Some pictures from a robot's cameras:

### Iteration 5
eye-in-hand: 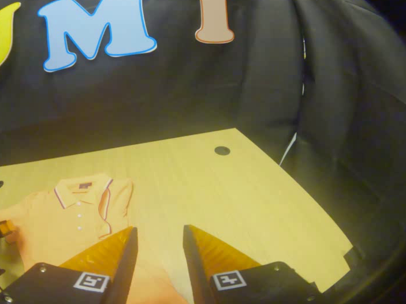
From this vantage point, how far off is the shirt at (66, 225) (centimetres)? Approximately 31.5 cm.

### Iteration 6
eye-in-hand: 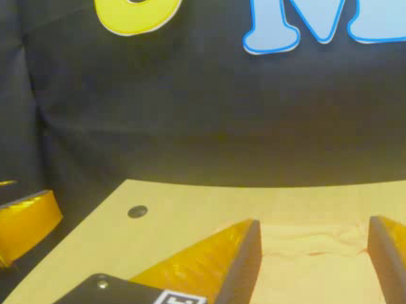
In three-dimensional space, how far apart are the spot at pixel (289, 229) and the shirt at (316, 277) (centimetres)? ~15.1 cm
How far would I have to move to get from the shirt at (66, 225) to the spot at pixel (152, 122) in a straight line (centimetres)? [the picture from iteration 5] About 48.0 cm apart.
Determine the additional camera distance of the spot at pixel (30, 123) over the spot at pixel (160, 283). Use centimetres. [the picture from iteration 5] Depth difference is 18.1 cm.
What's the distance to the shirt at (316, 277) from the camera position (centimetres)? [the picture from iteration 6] About 44.8 cm.
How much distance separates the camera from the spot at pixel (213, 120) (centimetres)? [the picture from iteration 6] The spot at pixel (213, 120) sits about 70.3 cm away.
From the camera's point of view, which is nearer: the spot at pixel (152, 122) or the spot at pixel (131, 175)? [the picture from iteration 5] Should be the spot at pixel (131, 175).
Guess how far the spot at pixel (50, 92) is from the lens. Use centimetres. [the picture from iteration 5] 41.1 cm.
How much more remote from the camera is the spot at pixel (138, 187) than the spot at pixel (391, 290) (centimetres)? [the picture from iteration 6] Something like 79.9 cm.
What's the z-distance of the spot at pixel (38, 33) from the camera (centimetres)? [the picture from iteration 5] About 27.0 cm from the camera.
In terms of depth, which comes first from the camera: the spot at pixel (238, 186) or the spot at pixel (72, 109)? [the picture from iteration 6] Going with the spot at pixel (238, 186).
